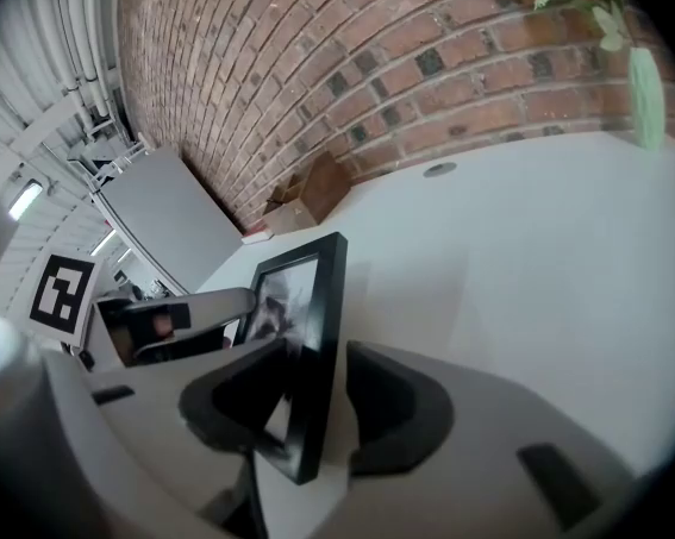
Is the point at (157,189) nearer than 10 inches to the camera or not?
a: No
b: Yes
a
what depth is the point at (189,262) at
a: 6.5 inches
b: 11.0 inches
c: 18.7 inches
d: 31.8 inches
d
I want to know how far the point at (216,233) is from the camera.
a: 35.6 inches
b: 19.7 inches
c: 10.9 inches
a
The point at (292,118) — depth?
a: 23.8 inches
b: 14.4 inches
b
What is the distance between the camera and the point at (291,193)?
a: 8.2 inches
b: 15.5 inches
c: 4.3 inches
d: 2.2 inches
b
